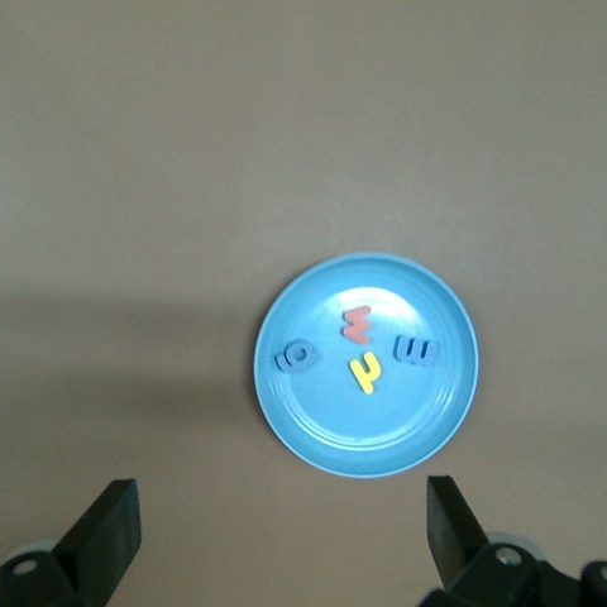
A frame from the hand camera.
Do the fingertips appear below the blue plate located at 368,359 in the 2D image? yes
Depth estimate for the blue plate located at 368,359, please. 0.443 meters
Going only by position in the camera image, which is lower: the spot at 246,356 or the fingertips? the fingertips
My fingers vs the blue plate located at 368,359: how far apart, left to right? right: 0.061 meters
